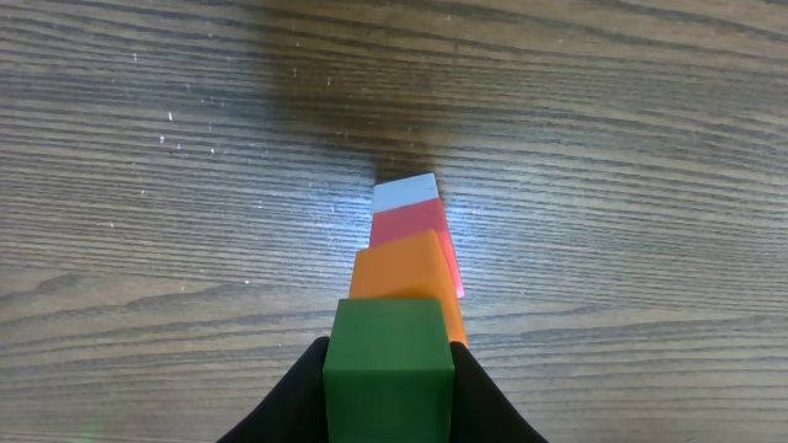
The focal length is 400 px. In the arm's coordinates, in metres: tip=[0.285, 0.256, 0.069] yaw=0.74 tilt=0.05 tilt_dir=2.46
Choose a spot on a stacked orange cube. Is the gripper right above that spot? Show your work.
Stacked orange cube: pixel (400, 273)
Spot straight below the gripper: (393, 349)
Offset right in the picture ≈ 0.002 m
Offset up in the picture ≈ 0.012 m
Picture right, in the arm's axes = (cos(yaw), sin(yaw)) = (cos(0.74), sin(0.74)) = (0.738, 0.674)
Picture up, in the arm's axes = (-sin(yaw), cos(yaw)) = (-0.674, 0.738)
Move = offset right * picture right + offset up * picture up = 0.002 * (0.738, 0.674) + 0.012 * (-0.674, 0.738) = (-0.007, 0.010) m
New position = tip + move = (0.285, 0.256) + (-0.007, 0.010) = (0.278, 0.266) m
Distance to move = sqrt((-0.007)^2 + 0.010^2) = 0.012 m
Lined up (within 0.02 m)? 0.012 < 0.02, so yes
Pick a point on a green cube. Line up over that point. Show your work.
Green cube: pixel (384, 339)
Spot straight below the gripper: (393, 349)
Offset right in the picture ≈ -0.001 m
Offset up in the picture ≈ 0.012 m
Picture right, in the arm's axes = (cos(yaw), sin(yaw)) = (cos(0.74), sin(0.74)) = (0.738, 0.674)
Picture up, in the arm's axes = (-sin(yaw), cos(yaw)) = (-0.674, 0.738)
Move = offset right * picture right + offset up * picture up = -0.001 * (0.738, 0.674) + 0.012 * (-0.674, 0.738) = (-0.009, 0.008) m
New position = tip + move = (0.285, 0.256) + (-0.009, 0.008) = (0.276, 0.264) m
Distance to move = sqrt((-0.009)^2 + 0.008^2) = 0.012 m
Lined up before moving (within 0.02 m)? 0.012 < 0.02, so yes
